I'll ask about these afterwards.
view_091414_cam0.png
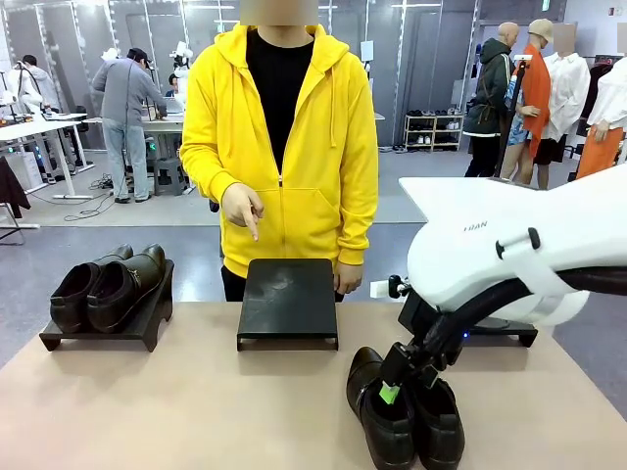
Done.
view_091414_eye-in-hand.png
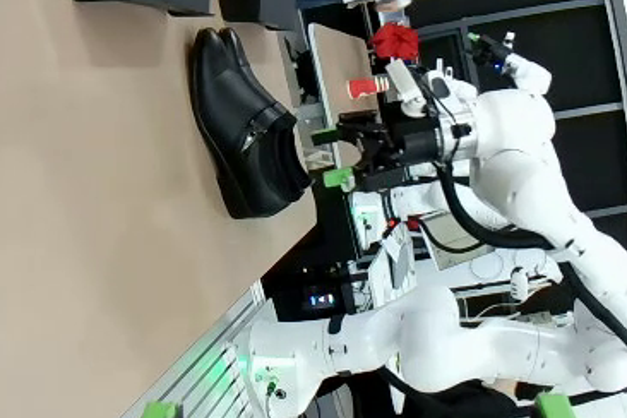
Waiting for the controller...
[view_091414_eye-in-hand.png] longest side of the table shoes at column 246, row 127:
267 mm
